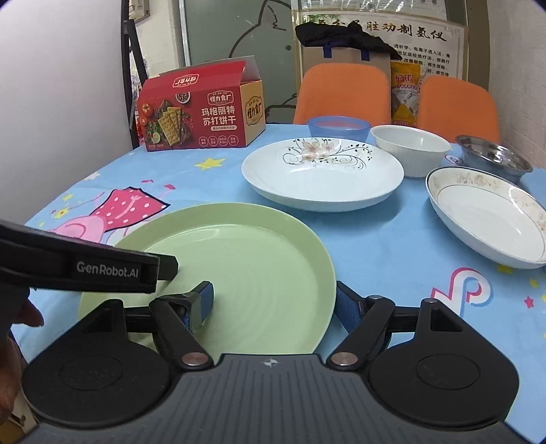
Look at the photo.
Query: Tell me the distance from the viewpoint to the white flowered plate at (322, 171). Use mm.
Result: 313
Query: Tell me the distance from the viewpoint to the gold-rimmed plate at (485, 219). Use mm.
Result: 206
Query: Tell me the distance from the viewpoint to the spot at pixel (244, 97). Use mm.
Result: 378
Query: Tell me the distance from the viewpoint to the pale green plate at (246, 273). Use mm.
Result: 159
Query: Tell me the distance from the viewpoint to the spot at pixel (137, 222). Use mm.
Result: 251
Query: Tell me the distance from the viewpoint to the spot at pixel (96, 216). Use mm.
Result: 268
